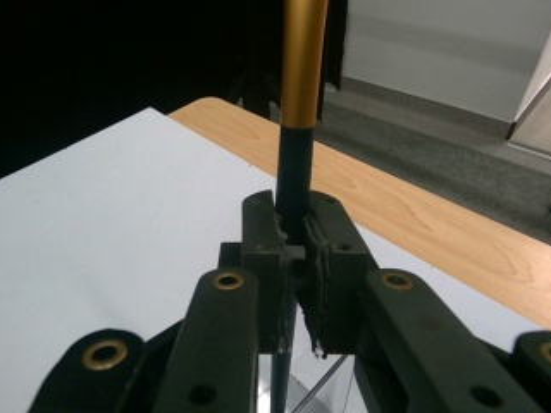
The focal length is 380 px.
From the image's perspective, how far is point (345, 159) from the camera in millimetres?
426

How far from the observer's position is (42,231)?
0.335 meters

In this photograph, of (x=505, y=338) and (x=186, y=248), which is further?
(x=186, y=248)

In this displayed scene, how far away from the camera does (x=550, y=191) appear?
50.85 inches

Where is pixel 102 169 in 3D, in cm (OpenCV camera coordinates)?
(-19.0, -4.1, 39.9)

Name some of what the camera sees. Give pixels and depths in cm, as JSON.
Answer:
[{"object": "black shaft", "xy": [295, 169], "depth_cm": 9.2}]

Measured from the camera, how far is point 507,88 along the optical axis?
1376 millimetres

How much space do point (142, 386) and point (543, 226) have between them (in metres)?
1.407

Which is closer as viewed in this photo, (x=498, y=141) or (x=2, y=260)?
(x=2, y=260)

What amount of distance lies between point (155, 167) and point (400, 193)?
256mm

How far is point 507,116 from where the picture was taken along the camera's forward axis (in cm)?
142.6

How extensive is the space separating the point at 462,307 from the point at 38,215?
1.229 feet

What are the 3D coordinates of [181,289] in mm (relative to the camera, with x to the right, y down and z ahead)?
(-73, 64, 284)

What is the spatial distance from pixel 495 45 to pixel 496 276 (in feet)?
4.308

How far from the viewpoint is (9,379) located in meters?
0.238

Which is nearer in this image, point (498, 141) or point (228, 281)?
point (228, 281)

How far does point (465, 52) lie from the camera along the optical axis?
4.541ft

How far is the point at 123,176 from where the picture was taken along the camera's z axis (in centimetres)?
38.9
